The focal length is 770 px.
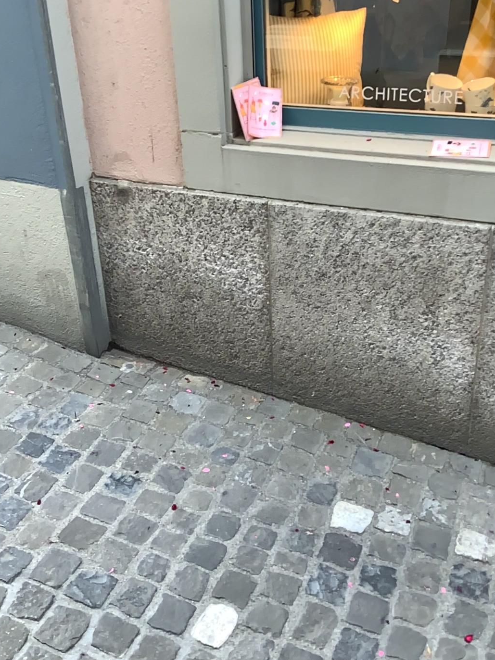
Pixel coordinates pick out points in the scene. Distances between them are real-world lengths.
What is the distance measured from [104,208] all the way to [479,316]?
1.20m

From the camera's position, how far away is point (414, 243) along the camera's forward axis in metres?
2.05

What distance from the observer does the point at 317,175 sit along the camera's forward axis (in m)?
2.10

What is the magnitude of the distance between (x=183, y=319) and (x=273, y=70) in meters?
0.83

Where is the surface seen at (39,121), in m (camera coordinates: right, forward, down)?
(-0.63, 2.29, -0.63)

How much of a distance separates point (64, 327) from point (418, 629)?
1.52 metres

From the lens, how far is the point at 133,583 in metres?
1.86

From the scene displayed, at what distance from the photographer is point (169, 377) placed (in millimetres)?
2561

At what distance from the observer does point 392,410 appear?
2.32 m

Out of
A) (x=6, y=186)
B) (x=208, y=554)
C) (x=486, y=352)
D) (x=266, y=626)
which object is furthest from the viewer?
(x=6, y=186)

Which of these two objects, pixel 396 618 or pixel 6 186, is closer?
pixel 396 618

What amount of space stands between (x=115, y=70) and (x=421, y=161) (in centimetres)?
93

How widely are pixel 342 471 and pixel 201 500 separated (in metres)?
0.42

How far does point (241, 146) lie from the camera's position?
2.14m

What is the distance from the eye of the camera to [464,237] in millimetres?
1981

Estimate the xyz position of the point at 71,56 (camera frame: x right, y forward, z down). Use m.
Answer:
(-0.51, 2.20, -0.80)

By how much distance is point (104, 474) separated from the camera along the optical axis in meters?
2.17

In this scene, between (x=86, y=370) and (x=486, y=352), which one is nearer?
(x=486, y=352)

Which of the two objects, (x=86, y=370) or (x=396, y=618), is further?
(x=86, y=370)

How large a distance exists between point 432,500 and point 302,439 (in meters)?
0.42

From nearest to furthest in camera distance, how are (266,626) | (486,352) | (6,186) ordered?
(266,626)
(486,352)
(6,186)

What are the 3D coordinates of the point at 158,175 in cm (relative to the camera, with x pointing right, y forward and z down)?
(-27, 231, -47)

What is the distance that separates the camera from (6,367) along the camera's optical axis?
2.55 m
